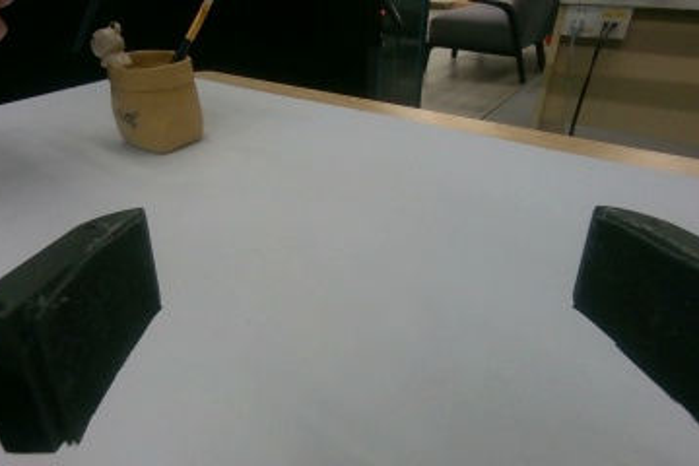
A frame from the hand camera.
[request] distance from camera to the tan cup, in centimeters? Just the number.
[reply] 36.8
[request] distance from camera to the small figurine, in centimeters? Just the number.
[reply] 35.8
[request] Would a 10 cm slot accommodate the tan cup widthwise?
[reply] yes
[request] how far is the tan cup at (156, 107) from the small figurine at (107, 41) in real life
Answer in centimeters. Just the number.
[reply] 6.7
